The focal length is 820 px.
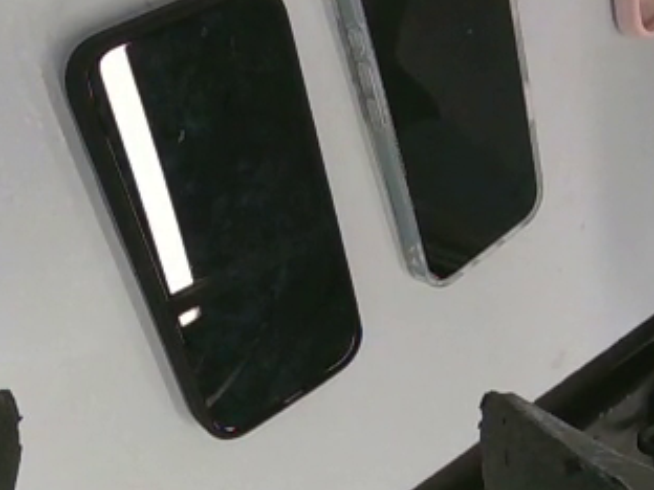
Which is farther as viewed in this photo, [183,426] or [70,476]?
[183,426]

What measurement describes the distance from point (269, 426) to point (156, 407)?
56 millimetres

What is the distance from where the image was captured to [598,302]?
451mm

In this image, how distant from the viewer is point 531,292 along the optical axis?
410 millimetres

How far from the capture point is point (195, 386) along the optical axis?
28.5cm

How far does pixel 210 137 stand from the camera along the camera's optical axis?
0.263m

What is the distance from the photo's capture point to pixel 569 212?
412 mm

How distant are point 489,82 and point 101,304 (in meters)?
0.177

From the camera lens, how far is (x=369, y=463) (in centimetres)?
37.0

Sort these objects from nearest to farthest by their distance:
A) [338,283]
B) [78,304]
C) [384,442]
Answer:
[78,304] < [338,283] < [384,442]

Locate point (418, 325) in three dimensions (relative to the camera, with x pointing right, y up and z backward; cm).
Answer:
(4.0, -3.6, -36.4)

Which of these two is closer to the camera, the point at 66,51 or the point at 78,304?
the point at 66,51

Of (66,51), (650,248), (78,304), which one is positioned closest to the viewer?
(66,51)

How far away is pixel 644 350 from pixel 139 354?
0.339 m

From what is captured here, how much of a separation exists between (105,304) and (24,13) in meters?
0.093

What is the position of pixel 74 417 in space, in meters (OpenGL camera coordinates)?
(-0.086, -0.059, -0.268)

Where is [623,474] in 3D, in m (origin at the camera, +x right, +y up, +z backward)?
(0.037, -0.029, -0.103)

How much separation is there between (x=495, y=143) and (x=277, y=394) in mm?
138

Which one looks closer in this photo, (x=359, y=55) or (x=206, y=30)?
(x=206, y=30)

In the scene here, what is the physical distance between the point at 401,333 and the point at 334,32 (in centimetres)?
13.3

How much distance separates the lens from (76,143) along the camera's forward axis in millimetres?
246

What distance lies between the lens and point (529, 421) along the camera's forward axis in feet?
0.416

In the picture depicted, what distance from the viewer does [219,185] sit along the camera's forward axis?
0.270 metres
